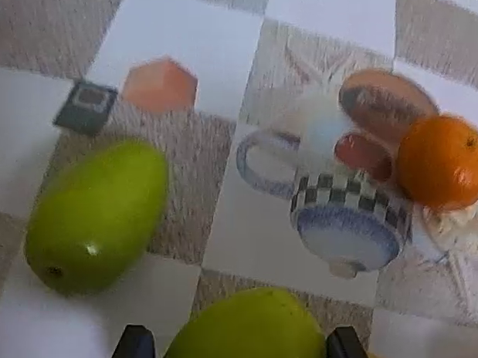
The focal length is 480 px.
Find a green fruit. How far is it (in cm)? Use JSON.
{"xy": [99, 214], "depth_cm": 13.4}
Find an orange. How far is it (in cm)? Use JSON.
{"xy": [442, 154], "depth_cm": 16.3}
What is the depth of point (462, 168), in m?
0.16
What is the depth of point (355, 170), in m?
0.19
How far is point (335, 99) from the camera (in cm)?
19.9
